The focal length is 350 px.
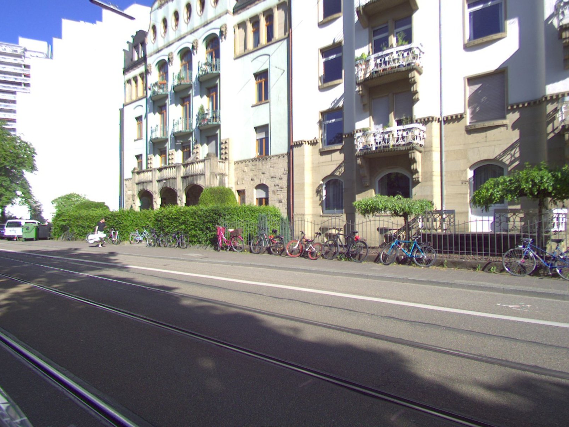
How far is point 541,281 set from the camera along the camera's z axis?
8.28 meters

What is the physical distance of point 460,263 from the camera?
32.7 ft

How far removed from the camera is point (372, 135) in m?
16.5

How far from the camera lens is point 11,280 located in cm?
903

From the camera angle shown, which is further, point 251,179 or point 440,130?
point 251,179

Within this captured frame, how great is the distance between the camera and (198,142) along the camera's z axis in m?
25.6

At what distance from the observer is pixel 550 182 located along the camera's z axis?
9.58 meters

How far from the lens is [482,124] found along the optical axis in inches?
593

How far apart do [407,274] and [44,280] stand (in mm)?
9248

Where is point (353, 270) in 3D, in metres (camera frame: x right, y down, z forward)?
(1.95, 1.58, 10.13)

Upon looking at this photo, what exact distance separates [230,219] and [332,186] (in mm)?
6559

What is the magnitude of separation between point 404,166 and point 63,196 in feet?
135

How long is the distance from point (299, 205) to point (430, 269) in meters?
11.1

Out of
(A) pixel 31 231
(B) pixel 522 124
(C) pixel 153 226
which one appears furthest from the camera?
(A) pixel 31 231

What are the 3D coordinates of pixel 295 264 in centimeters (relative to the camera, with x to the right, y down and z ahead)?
(35, 160, 1161)

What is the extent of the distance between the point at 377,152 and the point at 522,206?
6048 mm

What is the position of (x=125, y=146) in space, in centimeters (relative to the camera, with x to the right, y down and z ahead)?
(-1511, -618, 3308)

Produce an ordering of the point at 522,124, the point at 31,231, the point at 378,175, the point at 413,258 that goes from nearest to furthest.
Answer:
the point at 413,258
the point at 522,124
the point at 378,175
the point at 31,231

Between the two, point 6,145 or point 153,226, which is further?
point 6,145

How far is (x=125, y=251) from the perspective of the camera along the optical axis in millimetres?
18163

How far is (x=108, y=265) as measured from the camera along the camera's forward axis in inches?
485

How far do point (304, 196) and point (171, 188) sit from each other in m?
10.4

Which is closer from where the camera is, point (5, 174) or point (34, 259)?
point (34, 259)
